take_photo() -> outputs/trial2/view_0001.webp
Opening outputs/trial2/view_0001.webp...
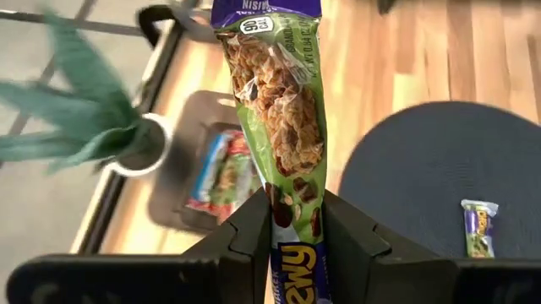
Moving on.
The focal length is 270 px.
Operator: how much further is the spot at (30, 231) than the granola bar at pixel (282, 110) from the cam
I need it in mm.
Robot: about 1302 millimetres
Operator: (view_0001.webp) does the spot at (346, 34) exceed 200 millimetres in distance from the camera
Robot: yes
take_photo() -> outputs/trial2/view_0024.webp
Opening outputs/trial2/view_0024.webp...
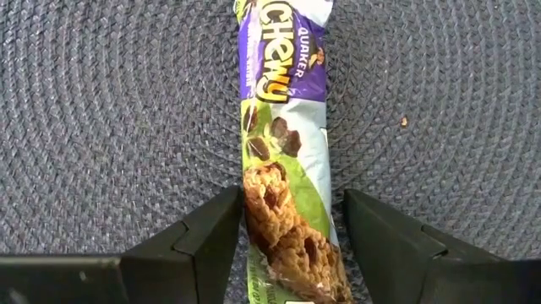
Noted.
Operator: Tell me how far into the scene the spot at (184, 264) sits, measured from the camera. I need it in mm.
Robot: about 52 millimetres
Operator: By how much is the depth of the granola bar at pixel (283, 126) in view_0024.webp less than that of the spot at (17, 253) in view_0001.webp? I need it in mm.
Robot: 1254 millimetres
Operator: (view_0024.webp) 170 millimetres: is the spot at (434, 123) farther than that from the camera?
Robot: no
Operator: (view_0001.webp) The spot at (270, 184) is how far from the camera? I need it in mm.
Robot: about 89 millimetres
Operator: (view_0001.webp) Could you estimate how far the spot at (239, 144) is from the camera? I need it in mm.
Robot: about 424 millimetres
